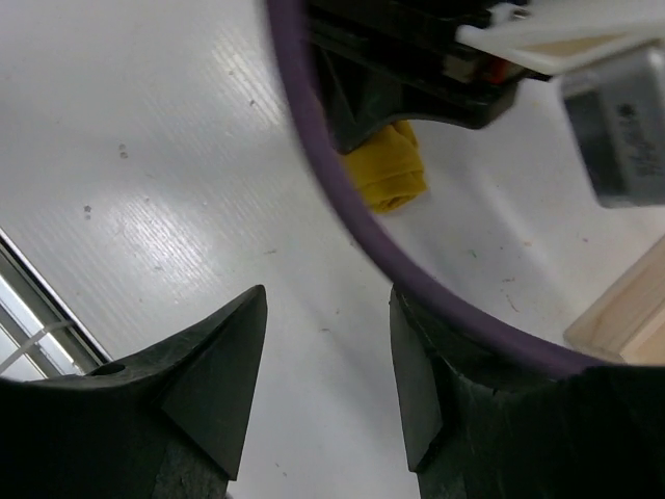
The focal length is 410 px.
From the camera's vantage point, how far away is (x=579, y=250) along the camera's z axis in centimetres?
27.1

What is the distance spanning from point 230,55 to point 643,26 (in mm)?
225

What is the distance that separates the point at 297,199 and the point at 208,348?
0.569ft

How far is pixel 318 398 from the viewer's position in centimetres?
25.4

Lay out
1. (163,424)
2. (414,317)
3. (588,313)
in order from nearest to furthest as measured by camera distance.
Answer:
(163,424) < (414,317) < (588,313)

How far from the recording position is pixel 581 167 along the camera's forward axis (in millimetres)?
272

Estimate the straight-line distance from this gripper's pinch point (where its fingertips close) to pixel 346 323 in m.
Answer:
0.112

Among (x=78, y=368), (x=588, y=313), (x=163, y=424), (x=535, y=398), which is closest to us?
(x=535, y=398)

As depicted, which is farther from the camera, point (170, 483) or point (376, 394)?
point (376, 394)

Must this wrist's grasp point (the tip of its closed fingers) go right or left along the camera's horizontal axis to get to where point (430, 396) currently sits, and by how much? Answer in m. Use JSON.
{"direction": "right", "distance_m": 0.022}

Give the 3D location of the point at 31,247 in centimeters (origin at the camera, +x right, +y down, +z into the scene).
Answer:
(-18.5, 0.0, 24.1)

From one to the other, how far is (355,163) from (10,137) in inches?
8.16

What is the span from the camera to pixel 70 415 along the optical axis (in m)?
0.047

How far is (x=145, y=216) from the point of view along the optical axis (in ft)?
0.811

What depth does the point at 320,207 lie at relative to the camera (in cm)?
25.7

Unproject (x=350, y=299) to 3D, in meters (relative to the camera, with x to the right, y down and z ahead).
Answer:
(0.006, 0.033, 0.257)

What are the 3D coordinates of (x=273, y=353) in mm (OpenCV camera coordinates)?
(-42, 66, 252)

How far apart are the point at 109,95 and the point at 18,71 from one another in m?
0.054

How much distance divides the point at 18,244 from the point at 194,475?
23.2cm

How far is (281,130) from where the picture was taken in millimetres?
255

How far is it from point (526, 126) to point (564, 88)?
18.1 centimetres

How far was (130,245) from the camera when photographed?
0.246 metres

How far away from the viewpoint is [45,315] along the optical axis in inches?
9.46

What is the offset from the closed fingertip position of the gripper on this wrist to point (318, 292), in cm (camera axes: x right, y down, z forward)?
(-0.9, 1.0, 10.6)

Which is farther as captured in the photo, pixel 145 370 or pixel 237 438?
pixel 237 438

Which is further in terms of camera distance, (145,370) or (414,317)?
(414,317)

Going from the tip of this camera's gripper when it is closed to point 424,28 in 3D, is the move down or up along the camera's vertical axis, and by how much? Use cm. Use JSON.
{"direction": "up", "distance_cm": 8.5}
